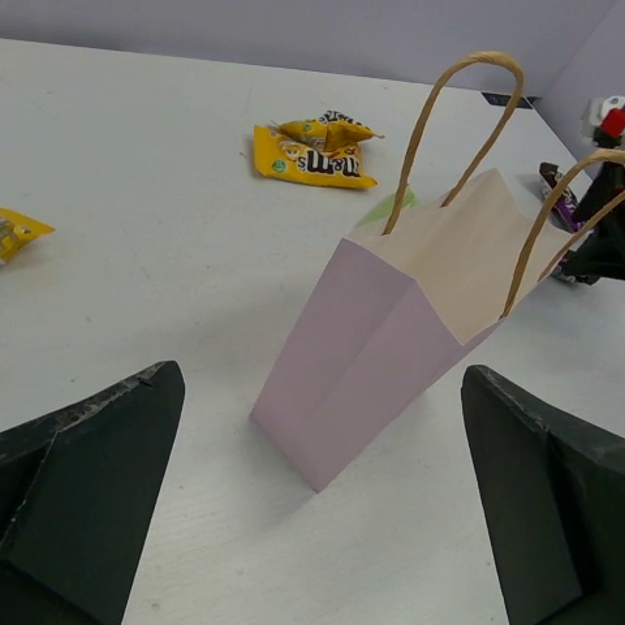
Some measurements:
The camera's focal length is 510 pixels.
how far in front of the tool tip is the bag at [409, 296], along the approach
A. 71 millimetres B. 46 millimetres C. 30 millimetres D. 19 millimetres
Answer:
A
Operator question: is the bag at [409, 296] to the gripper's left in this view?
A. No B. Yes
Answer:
A
